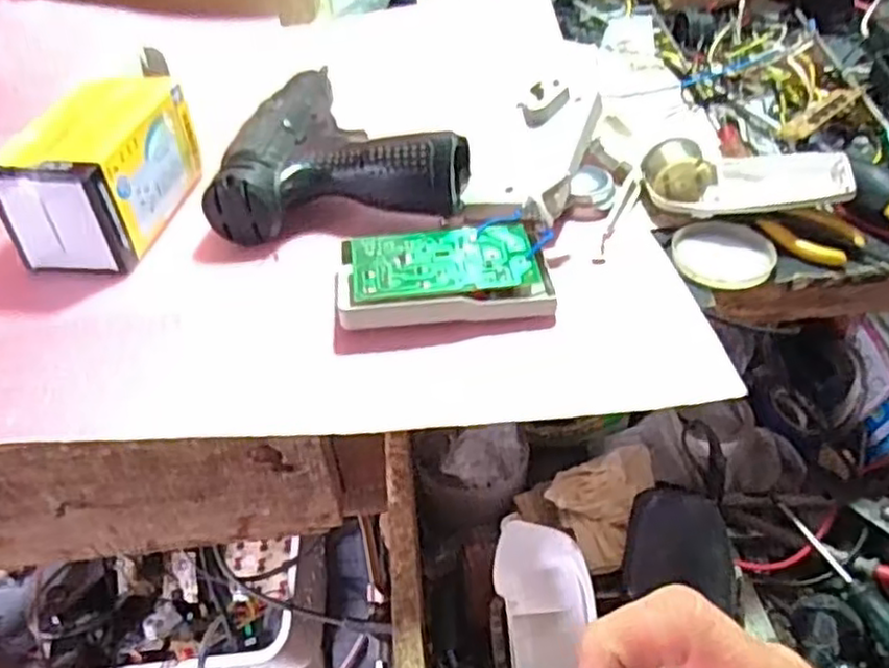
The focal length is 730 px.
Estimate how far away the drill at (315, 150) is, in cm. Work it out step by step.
Edge pixels: (201, 199), (470, 158)
Actual size ≈ 18.0 cm
Size in pixels = √((470 − 201)² + (199 − 158)²) = 272 px
Distance from the camera = focal length × actual size ÷ size in pixels = 730 × 18.0 ÷ 272 = 48.3 cm
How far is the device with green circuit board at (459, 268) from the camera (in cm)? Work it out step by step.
Edge pixels: (335, 284), (548, 270)
Actual size ≈ 11.7 cm
Size in pixels = √((548 − 335)² + (284 − 270)²) = 213 px
Distance from the camera = focal length × actual size ÷ size in pixels = 730 × 11.7 ÷ 213 = 40.1 cm
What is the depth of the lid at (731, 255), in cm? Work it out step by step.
Edge pixels: (670, 247), (777, 263)
Actual size ≈ 6.3 cm
Size in pixels = √((777 − 670)² + (263 − 247)²) = 108 px
Distance from the camera = focal length × actual size ÷ size in pixels = 730 × 6.3 ÷ 108 = 42.6 cm
